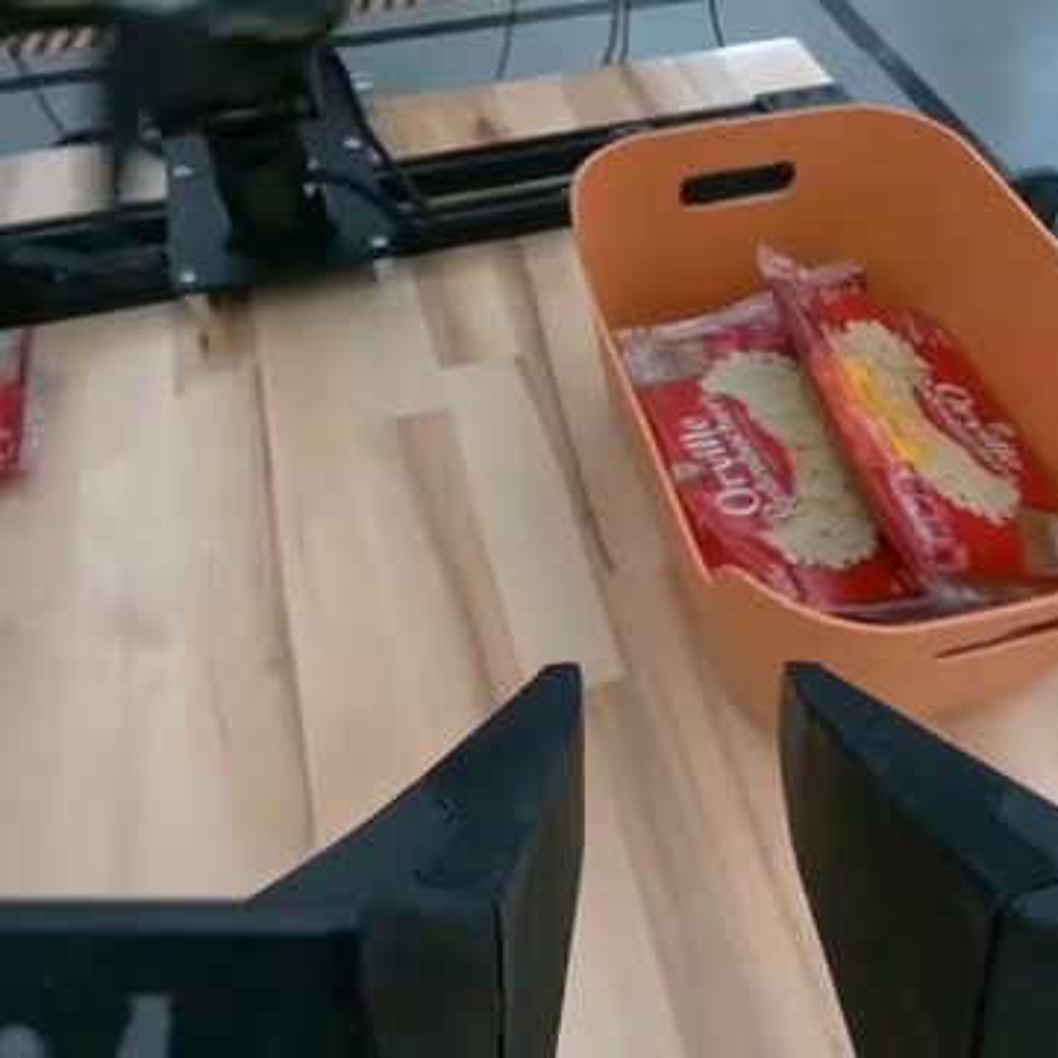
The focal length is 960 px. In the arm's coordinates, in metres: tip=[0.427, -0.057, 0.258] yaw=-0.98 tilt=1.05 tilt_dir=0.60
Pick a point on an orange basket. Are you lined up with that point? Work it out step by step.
Orange basket: at (897, 204)
Spot straight below the gripper: below the image
Gap right in the image ≈ 0.131 m
Gap up in the image ≈ 0.369 m
Image right, in the arm's axes = (cos(yaw), sin(yaw)) = (cos(-0.98), sin(-0.98)) = (0.557, -0.830)
Image up, in the arm's axes = (-sin(yaw), cos(yaw)) = (0.830, 0.557)
Move = gap right × image right + gap up × image up = 0.131 × (0.557, -0.830) + 0.369 × (0.830, 0.557) = (0.379, 0.097) m
Goal = tip + move = (0.427, -0.057) + (0.379, 0.097) = (0.806, 0.040) m
Distance to move = √(0.379² + 0.097²) = 0.391 m
Lined up (within 0.02 m)? 0.391 ≥ 0.02, so no
